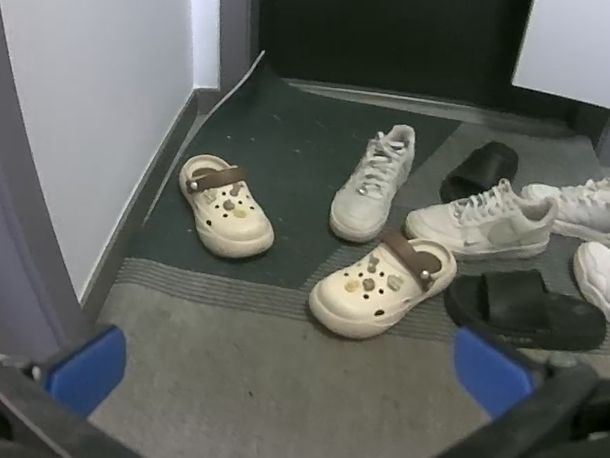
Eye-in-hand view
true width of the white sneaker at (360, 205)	8.5cm
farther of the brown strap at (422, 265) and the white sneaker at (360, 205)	the white sneaker
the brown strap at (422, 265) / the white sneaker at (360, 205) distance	18.3cm
